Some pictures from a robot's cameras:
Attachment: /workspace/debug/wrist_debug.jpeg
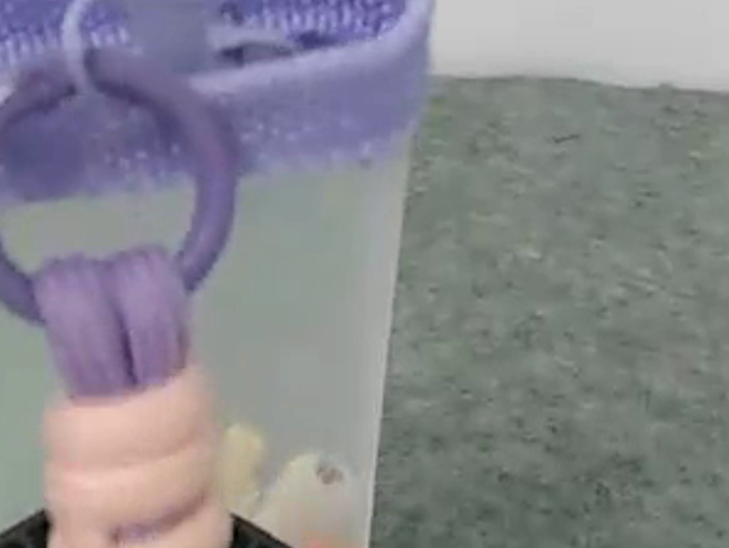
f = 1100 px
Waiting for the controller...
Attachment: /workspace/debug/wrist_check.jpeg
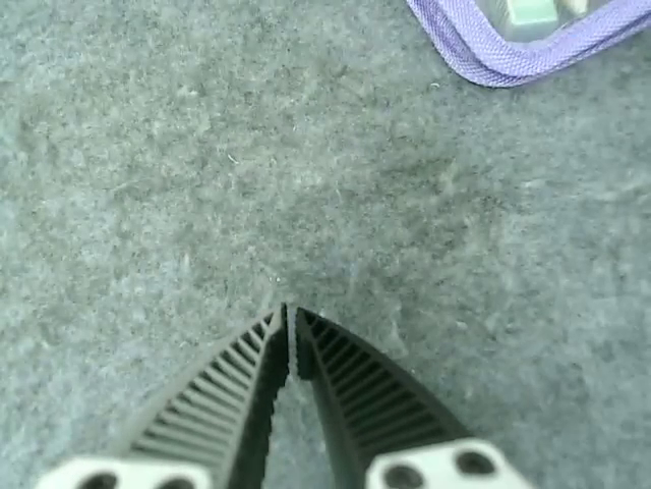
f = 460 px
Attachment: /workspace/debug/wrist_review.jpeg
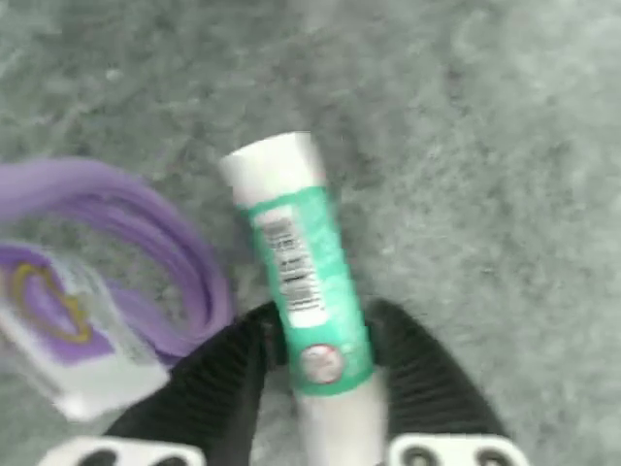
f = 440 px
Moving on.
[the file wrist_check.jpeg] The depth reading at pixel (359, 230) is 16 centimeters.
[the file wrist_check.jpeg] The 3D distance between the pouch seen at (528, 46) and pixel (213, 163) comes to 12 centimeters.
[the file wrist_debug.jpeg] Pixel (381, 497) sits 30 centimeters from the camera.
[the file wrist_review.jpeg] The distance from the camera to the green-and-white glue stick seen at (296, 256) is 10 centimeters.
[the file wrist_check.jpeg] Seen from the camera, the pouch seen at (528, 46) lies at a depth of 17 centimeters.
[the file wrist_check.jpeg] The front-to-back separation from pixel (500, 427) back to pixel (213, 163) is 3 centimeters.
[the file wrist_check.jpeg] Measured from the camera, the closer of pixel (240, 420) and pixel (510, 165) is pixel (240, 420).
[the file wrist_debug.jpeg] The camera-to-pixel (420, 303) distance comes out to 35 centimeters.
